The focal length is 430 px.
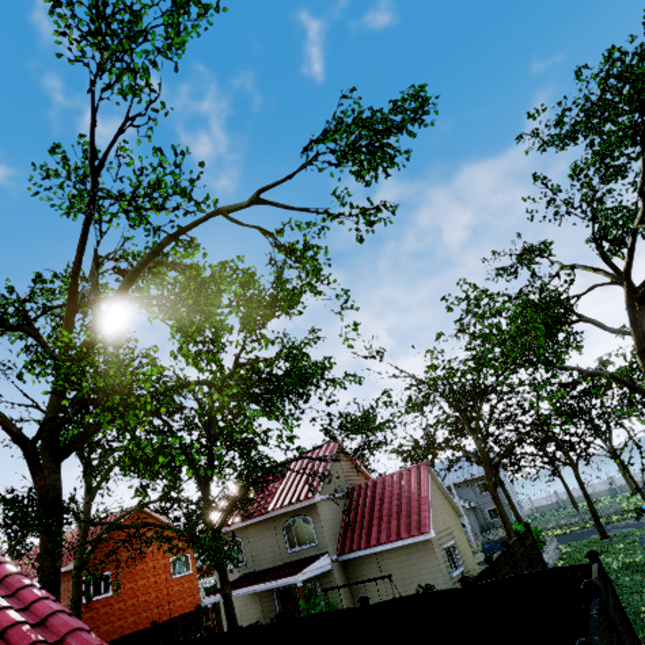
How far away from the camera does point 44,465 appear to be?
15.6 meters

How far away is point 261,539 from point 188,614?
749 centimetres

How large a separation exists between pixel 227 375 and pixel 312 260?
811 cm

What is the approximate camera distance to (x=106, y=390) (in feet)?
43.2

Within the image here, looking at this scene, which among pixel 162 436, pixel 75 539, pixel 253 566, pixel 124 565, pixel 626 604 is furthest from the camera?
pixel 75 539

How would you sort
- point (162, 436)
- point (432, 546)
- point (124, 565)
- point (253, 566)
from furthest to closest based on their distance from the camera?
1. point (124, 565)
2. point (253, 566)
3. point (432, 546)
4. point (162, 436)

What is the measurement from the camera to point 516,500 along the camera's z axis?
187ft

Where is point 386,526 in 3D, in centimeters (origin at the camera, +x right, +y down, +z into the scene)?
(319, 1048, 2191)

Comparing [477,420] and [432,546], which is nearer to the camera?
[432,546]

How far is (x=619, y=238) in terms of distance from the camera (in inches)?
619

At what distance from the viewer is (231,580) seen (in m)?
24.2

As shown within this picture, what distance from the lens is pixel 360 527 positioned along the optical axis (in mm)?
22878

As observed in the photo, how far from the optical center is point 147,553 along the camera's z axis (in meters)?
30.3

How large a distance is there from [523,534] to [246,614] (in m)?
15.2

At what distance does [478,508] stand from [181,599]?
36.0m

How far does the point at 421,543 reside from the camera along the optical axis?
68.0 ft

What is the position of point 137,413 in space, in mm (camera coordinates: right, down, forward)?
(-5367, 2667, 12163)

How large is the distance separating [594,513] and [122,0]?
35375mm

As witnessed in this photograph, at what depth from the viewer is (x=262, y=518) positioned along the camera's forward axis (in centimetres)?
2366

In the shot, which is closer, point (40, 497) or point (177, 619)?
point (40, 497)

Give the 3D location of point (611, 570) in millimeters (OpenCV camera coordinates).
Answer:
(12444, 10826, 18999)

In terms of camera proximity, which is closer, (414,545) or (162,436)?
(162,436)

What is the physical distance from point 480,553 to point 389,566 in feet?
69.8
